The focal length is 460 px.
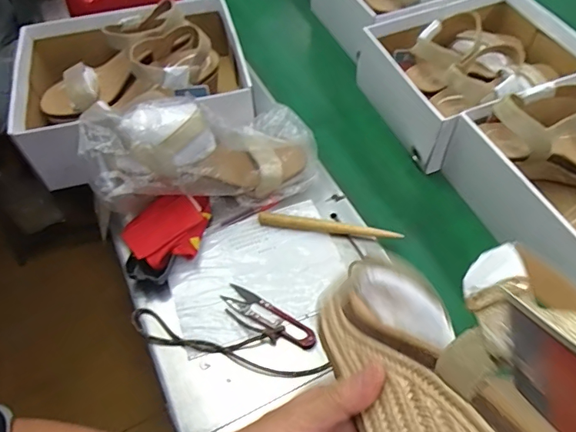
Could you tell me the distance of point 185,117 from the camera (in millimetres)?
522

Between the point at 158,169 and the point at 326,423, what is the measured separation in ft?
1.236

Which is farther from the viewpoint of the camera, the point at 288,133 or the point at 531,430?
the point at 288,133

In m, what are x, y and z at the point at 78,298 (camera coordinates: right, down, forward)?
(-0.719, 0.283, 1.584)

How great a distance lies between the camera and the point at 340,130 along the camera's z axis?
27.68 inches

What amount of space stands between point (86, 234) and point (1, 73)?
2.039 ft

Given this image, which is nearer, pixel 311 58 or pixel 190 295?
pixel 190 295

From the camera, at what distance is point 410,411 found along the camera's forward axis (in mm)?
227

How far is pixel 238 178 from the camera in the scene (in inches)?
22.79

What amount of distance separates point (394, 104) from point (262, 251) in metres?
0.282

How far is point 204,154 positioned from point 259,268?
0.503ft

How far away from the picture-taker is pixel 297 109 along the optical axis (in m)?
0.713

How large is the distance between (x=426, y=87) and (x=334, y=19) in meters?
0.239

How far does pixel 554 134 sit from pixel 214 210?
1.364 feet

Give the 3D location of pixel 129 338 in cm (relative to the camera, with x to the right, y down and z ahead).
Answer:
(-54.5, 42.2, 159.2)

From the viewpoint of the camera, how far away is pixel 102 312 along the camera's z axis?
158.3cm

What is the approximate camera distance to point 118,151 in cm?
49.5

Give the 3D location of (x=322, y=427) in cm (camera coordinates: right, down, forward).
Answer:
(1.9, 11.4, 25.0)

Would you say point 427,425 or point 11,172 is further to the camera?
point 11,172

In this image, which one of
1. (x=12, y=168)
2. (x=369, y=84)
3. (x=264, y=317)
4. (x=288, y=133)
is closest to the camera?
(x=264, y=317)

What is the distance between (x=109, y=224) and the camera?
1.948ft

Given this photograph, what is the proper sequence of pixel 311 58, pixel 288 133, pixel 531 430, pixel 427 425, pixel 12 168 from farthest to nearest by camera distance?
pixel 12 168
pixel 311 58
pixel 288 133
pixel 427 425
pixel 531 430

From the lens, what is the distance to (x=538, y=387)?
172 millimetres
